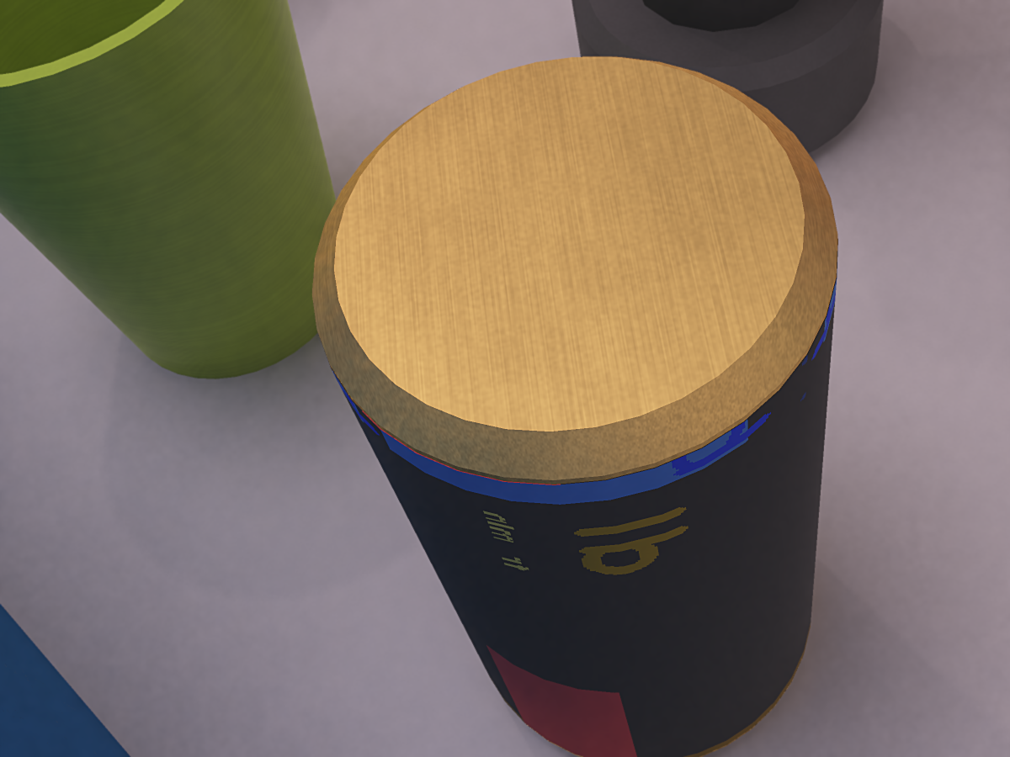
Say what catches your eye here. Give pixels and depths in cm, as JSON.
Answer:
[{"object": "can", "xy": [598, 387], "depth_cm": 14.8}]

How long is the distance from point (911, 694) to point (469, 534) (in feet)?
0.386

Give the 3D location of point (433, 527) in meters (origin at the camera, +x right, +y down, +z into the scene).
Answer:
(-0.010, 0.020, 0.177)

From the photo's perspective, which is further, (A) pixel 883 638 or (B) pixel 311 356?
(B) pixel 311 356

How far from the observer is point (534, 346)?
0.501 ft

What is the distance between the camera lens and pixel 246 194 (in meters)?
0.261

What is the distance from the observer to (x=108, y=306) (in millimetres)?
286

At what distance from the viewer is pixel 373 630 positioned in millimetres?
270

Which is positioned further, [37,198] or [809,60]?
[809,60]

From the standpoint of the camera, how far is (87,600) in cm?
28.5

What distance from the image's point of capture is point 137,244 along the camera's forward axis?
257mm

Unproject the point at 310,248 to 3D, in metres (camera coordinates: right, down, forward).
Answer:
(-0.043, -0.029, 0.292)

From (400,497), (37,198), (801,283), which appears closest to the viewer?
(801,283)

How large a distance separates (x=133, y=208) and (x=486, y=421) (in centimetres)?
12.6

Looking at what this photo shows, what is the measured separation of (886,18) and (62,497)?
23.5 centimetres

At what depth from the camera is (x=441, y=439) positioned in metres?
0.151

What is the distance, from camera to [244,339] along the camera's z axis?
0.975 ft

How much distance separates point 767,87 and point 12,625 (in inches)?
7.83
